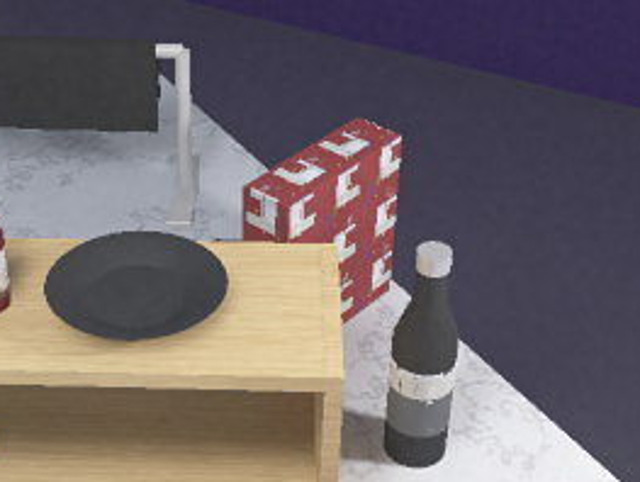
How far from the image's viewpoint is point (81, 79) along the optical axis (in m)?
1.56

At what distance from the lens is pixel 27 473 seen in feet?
4.04

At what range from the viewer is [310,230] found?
4.354 feet

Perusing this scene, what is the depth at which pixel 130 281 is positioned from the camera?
1175mm

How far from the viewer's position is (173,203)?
5.326 feet

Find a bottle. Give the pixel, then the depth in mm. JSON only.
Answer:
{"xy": [422, 366], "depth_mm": 1211}

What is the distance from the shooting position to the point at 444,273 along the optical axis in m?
1.17

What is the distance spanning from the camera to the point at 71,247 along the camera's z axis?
4.008 feet

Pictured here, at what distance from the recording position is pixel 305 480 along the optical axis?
124.0 cm

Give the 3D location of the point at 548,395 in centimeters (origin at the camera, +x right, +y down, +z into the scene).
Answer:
(46.4, 31.5, 277.8)

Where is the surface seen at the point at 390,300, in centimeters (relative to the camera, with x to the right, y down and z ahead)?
(7.8, 6.6, 149.8)
